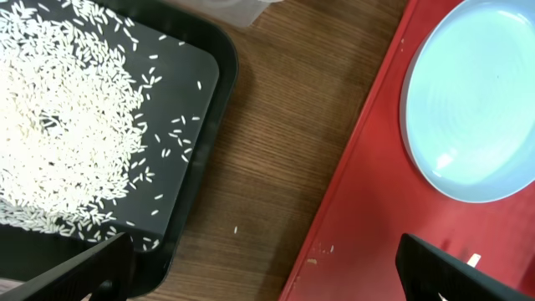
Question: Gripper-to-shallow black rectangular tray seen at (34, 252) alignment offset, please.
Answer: 16.1 centimetres to the left, 7.2 centimetres down

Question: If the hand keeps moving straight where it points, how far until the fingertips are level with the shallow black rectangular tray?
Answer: approx. 6.5 centimetres

